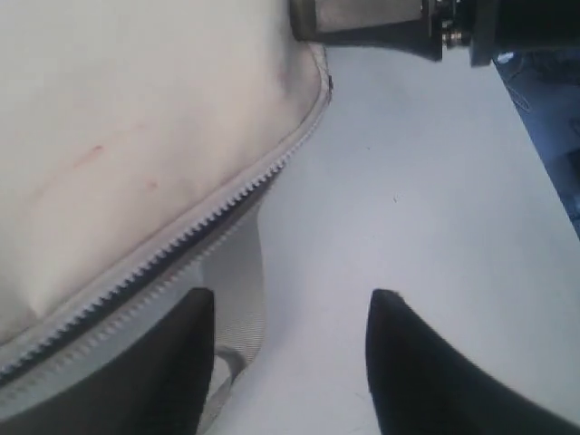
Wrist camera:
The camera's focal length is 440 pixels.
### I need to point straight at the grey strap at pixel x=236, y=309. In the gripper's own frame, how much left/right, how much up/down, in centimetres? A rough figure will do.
left 4cm / down 10cm

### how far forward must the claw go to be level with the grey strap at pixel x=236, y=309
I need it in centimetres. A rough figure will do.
about 15cm

